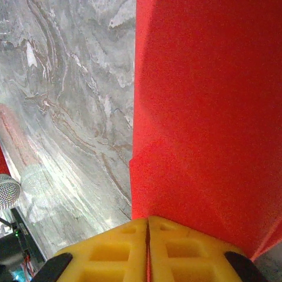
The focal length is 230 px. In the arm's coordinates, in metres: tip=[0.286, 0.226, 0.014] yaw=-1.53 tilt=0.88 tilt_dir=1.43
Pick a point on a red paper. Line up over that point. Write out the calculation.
Red paper: pixel (223, 117)
Where the gripper would land: (153, 225)
Offset right in the picture ~ 0.029 m
Offset up in the picture ~ 0.051 m
Picture right, in the arm's axes = (cos(yaw), sin(yaw)) = (cos(-1.53), sin(-1.53)) = (0.041, -0.999)
Picture up, in the arm's axes = (-sin(yaw), cos(yaw)) = (0.999, 0.041)
Move = offset right * picture right + offset up * picture up = 0.029 * (0.041, -0.999) + 0.051 * (0.999, 0.041) = (0.052, -0.027) m
Goal = tip + move = (0.286, 0.226) + (0.052, -0.027) = (0.338, 0.199) m
Distance to move = sqrt(0.052**2 + (-0.027)**2) = 0.059 m
Lined up before the move (within 0.02 m)? 0.059 >= 0.02, so no
